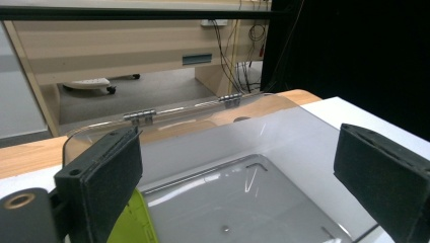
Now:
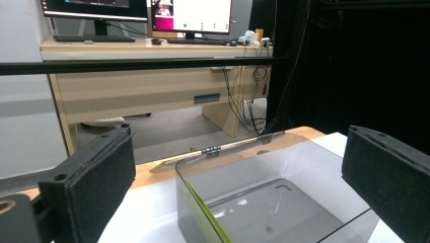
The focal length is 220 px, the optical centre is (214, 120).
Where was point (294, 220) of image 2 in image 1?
[264, 213]
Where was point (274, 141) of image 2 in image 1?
[245, 105]
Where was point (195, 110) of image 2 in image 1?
[187, 73]
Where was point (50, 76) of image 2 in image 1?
[7, 28]
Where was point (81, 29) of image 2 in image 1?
out of view
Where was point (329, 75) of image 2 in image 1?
[334, 34]
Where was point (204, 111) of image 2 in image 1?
[197, 75]
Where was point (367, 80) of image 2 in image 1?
[377, 39]
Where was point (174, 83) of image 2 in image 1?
[159, 41]
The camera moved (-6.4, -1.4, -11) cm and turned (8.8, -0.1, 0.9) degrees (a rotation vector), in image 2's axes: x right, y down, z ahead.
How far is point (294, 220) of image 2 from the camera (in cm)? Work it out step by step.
Same point in image 1: (264, 213)
Lens distortion: small
With the camera's turn undone = (264, 213) rotated by (-8.8, 0.1, -0.9) degrees = (270, 255)
Disparity in y = 255 - 220 = 35 px
Pixels from centre = 255 - 120 = 135 px
Depth = (focal length * move down - pixels from centre * move ahead) / disparity = (220 * (-1.4) - 135 * (-11)) / 35 = (-308 - (-1485)) / 35 = 1177 / 35 = 33.6 cm
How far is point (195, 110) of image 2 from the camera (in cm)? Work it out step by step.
Same point in image 1: (187, 73)
Lens distortion: small
With the camera's turn undone = (187, 73) rotated by (-8.8, 0.1, -0.9) degrees = (187, 108)
Disparity in x = 187 - 195 = -8 px, too small to triangulate
Depth ≈ 240.5 cm
